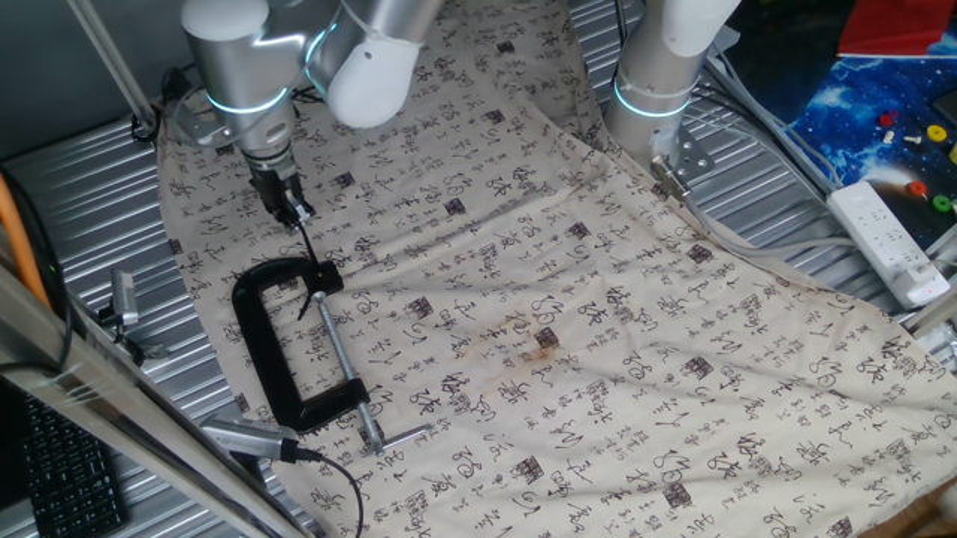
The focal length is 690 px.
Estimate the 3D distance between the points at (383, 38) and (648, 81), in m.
0.47
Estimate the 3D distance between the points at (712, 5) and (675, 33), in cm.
5.8
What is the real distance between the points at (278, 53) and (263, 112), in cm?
9.8
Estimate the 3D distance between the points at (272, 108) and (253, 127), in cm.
3.5
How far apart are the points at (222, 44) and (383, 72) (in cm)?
18.0
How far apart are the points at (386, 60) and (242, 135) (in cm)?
24.6
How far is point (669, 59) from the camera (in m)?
0.99
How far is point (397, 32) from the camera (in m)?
0.73
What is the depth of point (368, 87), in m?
0.77
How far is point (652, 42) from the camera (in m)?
0.99
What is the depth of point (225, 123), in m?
0.88
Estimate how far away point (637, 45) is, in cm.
101.5
